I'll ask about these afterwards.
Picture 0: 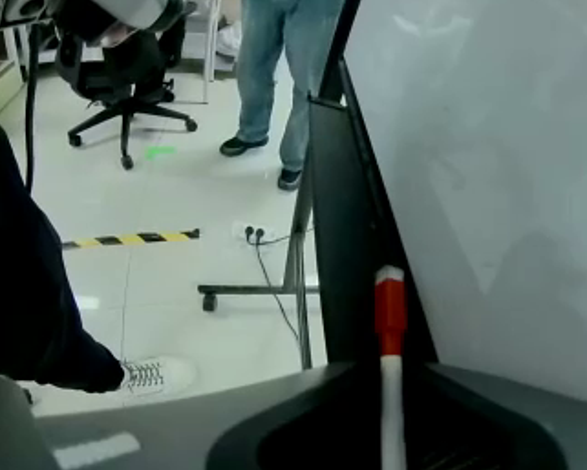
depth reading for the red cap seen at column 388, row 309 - 5 in
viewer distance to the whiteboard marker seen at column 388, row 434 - 4 in
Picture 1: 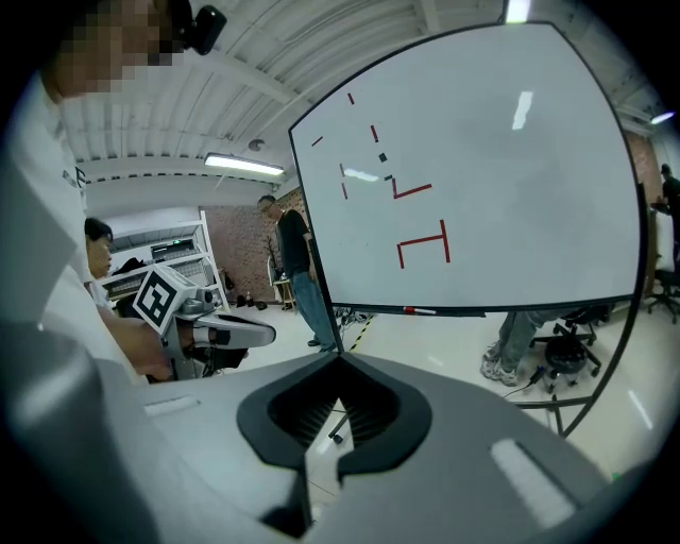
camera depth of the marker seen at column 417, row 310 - 19 in
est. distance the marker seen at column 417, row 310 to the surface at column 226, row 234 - 219 in
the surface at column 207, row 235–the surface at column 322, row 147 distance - 79 in
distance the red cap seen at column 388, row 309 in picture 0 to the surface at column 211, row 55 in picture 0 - 71 in
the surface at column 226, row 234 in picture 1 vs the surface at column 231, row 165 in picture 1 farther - The surface at column 226, row 234 in picture 1
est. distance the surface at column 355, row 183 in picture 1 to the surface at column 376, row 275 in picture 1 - 13 in
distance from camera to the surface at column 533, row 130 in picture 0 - 2 in
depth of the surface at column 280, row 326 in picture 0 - 36 in
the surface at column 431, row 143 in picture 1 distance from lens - 13 in
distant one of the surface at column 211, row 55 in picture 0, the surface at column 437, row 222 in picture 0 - The surface at column 211, row 55 in picture 0
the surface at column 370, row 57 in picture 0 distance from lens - 9 in
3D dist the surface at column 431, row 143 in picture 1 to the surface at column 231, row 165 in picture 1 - 90 in
